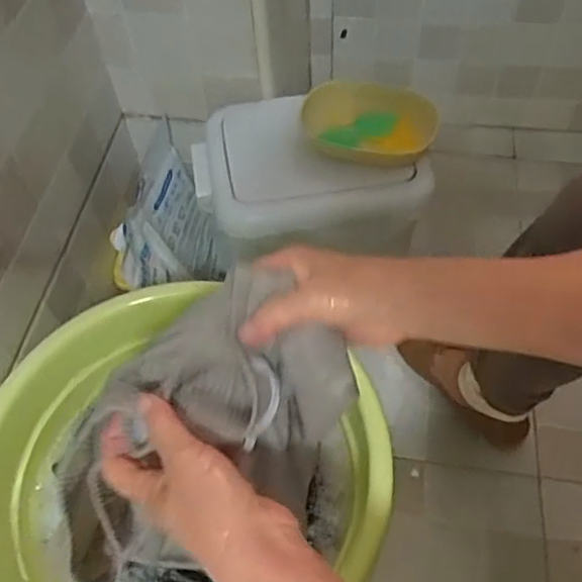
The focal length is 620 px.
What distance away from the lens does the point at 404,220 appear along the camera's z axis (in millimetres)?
650

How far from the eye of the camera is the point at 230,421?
0.400 metres

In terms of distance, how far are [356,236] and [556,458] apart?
453 mm

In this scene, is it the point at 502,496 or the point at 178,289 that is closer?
the point at 178,289

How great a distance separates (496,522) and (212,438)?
1.834 ft

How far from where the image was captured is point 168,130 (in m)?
0.825

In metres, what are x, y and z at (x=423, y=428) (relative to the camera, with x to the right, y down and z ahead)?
(0.186, 0.193, 0.864)

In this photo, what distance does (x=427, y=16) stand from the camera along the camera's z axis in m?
1.052

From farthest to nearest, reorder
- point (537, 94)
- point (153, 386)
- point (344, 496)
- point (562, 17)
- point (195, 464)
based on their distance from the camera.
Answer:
point (537, 94) → point (562, 17) → point (344, 496) → point (153, 386) → point (195, 464)

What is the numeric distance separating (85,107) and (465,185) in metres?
0.661

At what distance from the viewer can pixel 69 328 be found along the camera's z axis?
0.594m

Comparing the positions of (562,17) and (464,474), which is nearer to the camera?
(464,474)

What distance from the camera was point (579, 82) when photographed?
1.114 m

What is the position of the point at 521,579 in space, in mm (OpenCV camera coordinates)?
(281, 351, 751)

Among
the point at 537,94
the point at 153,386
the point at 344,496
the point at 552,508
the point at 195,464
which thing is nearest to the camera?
the point at 195,464

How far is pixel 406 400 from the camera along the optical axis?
87.6 cm

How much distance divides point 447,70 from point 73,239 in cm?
74.8

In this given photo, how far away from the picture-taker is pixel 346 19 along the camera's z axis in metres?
1.072

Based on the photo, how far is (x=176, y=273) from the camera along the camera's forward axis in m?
0.827

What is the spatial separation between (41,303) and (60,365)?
0.333ft

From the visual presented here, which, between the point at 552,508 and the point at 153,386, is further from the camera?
the point at 552,508

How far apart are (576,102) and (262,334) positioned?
39.52 inches

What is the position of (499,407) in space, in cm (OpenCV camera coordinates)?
(26.6, 14.9, 78.7)
